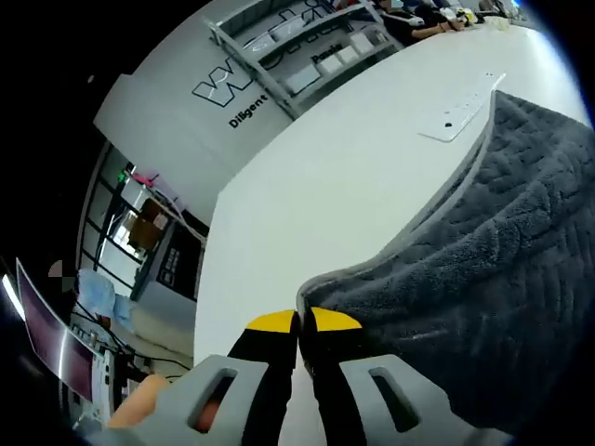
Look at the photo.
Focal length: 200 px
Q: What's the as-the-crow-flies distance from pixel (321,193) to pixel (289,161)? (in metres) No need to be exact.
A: roughly 0.2 metres
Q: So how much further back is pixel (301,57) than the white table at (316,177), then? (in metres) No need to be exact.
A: Close to 1.4 metres.
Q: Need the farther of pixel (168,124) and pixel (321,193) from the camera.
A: Pixel (168,124), I'd say.
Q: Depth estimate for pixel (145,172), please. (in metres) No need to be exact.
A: About 1.7 metres from the camera.
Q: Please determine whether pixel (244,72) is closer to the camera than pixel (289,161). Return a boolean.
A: false
